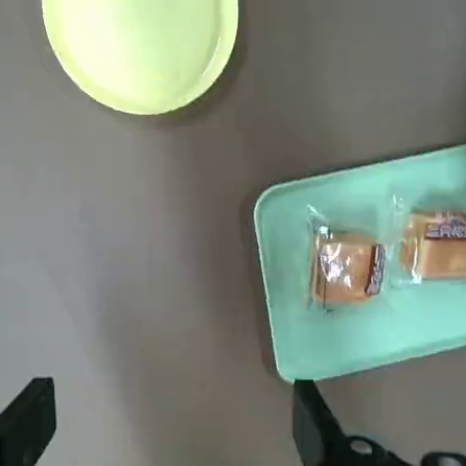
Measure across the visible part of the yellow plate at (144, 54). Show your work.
Real size ≈ 16.9 cm
Opposite edges: (56, 56), (229, 56)
Size in the image = 229 − 56 = 173 px
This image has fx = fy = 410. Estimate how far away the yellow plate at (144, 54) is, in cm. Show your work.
Depth = focal length × real size ÷ size in the image = 410 × 16.9 ÷ 173 = 40.1 cm
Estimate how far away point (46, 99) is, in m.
0.416
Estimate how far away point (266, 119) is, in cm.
44.2
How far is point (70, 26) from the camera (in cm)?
39.2
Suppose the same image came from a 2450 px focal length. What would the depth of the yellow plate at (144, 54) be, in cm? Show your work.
Depth = focal length × real size ÷ size in the image = 2450 × 16.9 ÷ 173 = 239.3 cm
